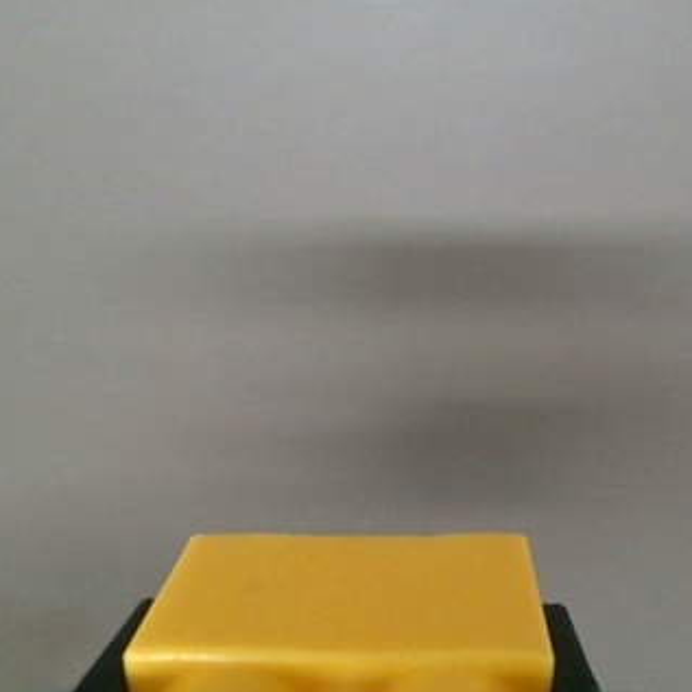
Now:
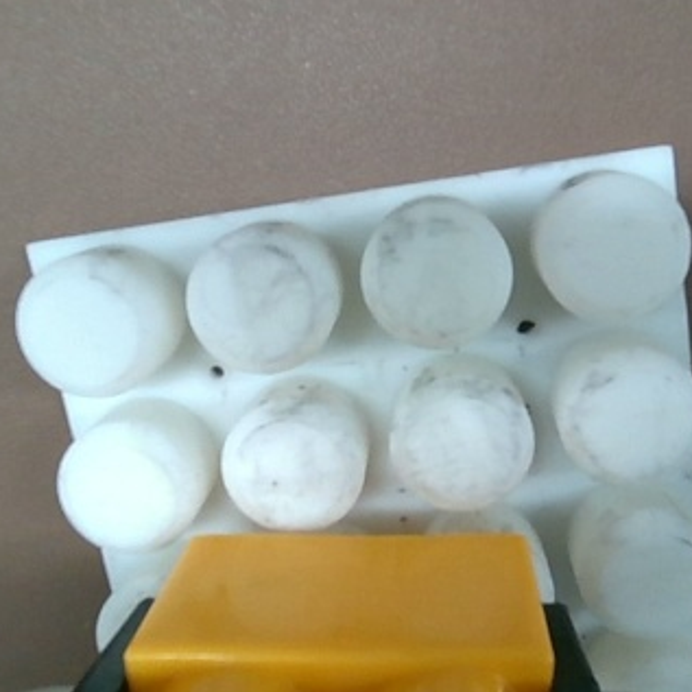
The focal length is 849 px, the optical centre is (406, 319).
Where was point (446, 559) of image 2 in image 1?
moved
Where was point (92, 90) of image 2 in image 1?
out of view
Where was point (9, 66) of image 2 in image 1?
out of view
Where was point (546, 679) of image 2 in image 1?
on the gripper
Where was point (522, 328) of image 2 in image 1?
out of view
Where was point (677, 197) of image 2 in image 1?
out of view
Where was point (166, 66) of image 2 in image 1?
out of view
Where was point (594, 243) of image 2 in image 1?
out of view
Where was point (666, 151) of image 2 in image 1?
out of view
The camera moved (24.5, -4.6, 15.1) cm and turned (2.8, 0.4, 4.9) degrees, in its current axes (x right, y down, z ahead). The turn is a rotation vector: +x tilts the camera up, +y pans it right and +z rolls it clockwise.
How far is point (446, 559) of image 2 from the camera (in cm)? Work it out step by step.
In image 1: it moved, so can't triangulate
Depth ≈ 14.8 cm
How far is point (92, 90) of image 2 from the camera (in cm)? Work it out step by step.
In image 1: out of view, so can't triangulate
Depth ≈ 16.7 cm
